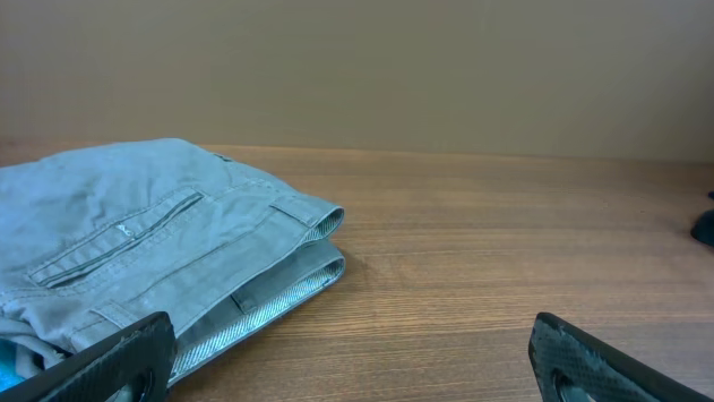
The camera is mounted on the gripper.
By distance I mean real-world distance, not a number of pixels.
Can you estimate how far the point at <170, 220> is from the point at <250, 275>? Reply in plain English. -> ~9.1 cm
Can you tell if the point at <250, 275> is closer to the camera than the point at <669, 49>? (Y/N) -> Y.
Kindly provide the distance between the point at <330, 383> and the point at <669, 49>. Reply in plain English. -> 72.9 cm
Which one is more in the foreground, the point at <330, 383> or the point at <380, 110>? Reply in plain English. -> It looks like the point at <330, 383> is nearer.
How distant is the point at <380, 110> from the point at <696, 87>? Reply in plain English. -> Close to 56.2 cm.
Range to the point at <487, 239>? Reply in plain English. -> Roughly 44.6 cm from the viewpoint.
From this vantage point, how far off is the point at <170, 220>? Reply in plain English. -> Looks like 29.9 cm.
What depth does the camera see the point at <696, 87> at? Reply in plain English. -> It's about 64.0 cm away.
